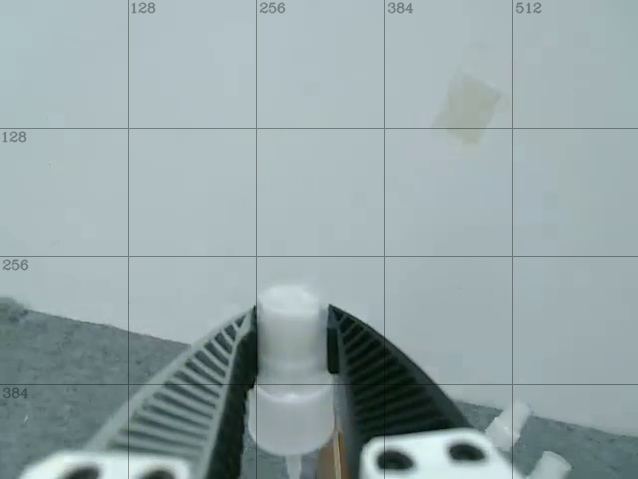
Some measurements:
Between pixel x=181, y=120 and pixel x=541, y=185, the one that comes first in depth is pixel x=181, y=120.
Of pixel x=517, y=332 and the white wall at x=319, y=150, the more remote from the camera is pixel x=517, y=332.
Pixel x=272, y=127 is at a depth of 46.7 cm.
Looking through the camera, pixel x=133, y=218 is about 48.3 cm away.
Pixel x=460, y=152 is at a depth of 49.9 cm.
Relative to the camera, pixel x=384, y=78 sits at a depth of 46.3 cm.
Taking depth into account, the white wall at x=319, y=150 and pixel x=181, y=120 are 14.3 cm apart.
